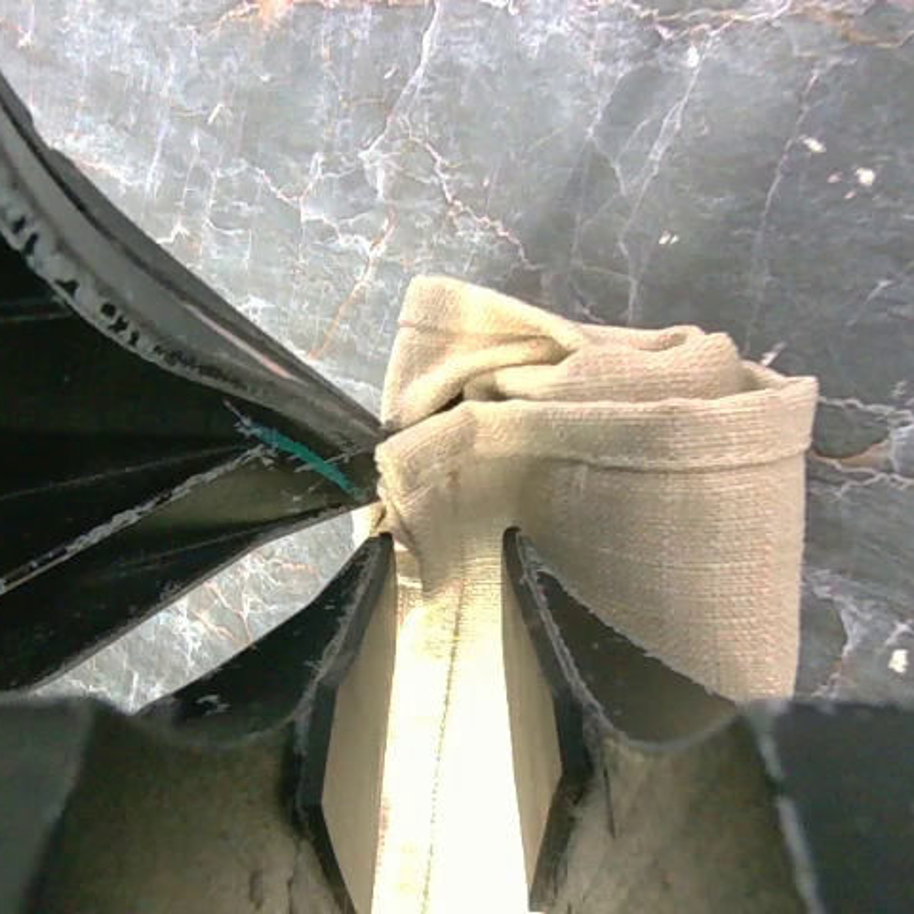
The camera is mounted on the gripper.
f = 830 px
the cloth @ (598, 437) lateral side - right
